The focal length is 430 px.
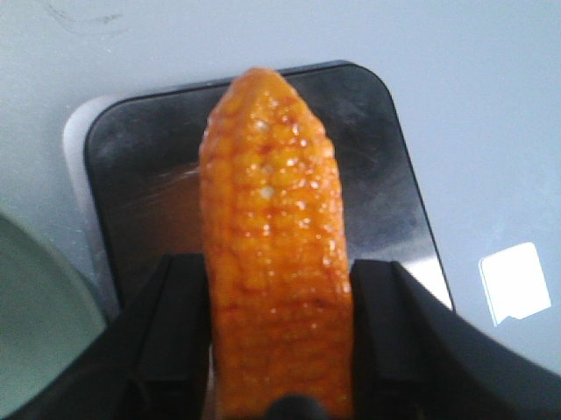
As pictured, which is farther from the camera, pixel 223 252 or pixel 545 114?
pixel 545 114

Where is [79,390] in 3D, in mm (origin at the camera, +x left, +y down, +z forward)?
(32, 32, 69)

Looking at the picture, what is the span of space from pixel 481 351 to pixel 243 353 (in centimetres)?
4.7

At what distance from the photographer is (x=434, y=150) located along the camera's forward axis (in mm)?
256

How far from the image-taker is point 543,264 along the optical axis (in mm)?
273

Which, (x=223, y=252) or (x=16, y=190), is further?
(x=16, y=190)

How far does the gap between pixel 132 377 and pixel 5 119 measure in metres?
0.145

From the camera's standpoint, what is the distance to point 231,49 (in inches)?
8.48

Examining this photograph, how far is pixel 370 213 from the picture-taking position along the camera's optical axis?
18.9 cm

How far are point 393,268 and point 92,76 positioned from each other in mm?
155

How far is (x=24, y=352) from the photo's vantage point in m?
0.160

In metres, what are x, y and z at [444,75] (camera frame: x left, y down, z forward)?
(-0.101, -0.071, 0.268)

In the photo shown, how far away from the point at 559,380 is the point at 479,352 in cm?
1.2

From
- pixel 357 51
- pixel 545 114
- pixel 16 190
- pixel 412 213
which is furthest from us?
pixel 545 114

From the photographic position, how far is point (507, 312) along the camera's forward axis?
0.844 feet

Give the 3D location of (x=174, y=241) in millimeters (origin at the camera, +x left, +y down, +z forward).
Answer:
(39, 18, 157)

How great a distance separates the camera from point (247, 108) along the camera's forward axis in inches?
3.87

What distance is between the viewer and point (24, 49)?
18.4 cm

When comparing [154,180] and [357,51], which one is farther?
[357,51]

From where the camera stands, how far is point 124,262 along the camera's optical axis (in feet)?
0.491

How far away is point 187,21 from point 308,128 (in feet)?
0.454

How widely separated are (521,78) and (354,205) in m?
0.186

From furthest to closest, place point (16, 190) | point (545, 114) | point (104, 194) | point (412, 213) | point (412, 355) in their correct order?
point (545, 114)
point (412, 213)
point (16, 190)
point (104, 194)
point (412, 355)
